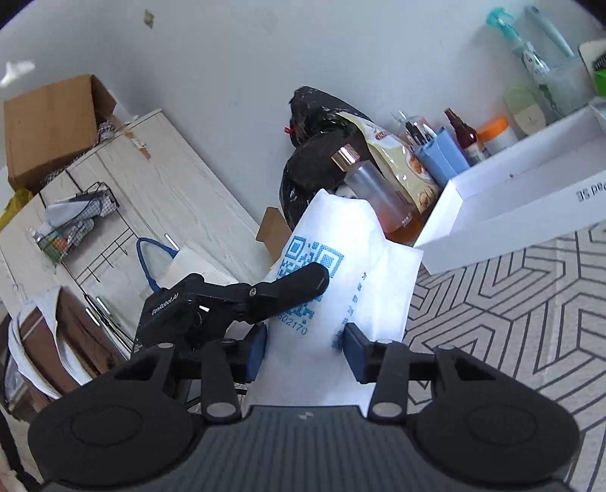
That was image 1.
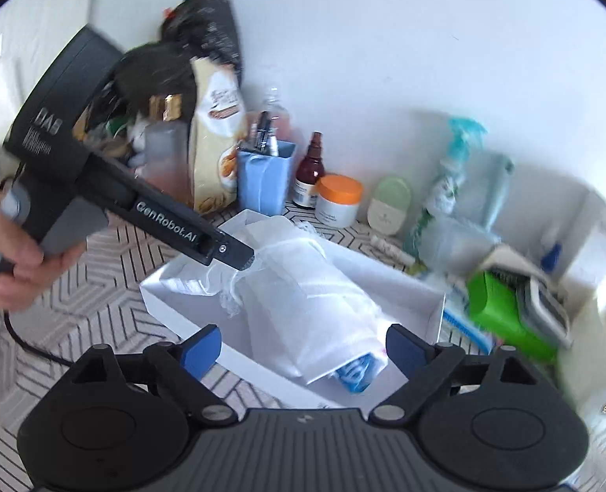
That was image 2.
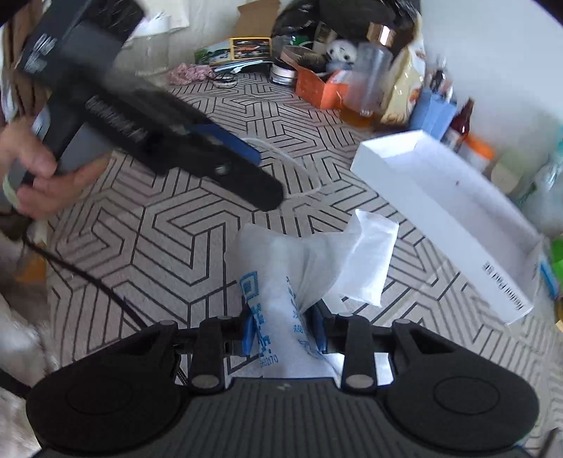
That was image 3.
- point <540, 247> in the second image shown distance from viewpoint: 32.4 cm
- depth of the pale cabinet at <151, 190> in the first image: 105.3 cm
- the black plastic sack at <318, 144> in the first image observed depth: 52.8 cm
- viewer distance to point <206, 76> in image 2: 27.3 cm
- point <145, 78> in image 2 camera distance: 34.8 cm
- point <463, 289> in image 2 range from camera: 32.4 cm
